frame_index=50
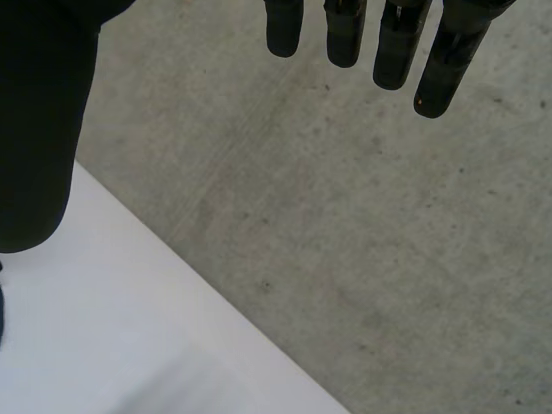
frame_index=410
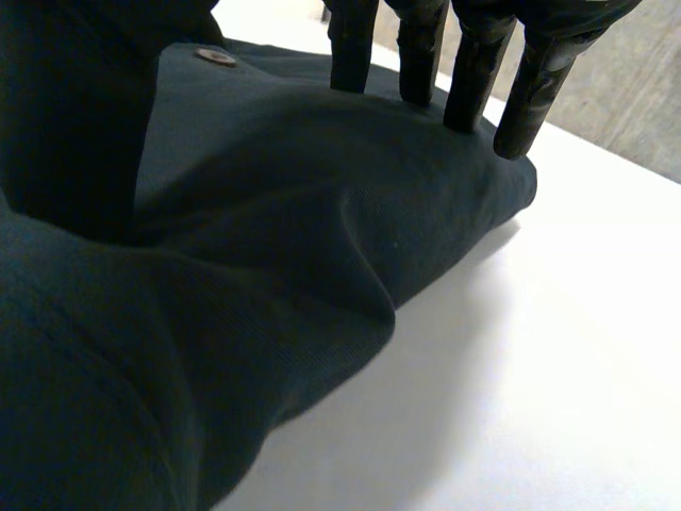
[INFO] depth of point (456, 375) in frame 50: 668 mm
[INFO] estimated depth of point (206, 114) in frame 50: 757 mm
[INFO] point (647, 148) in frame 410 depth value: 489 mm
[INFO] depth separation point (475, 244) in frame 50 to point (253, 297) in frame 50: 99 mm
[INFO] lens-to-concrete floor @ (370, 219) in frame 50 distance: 691 mm
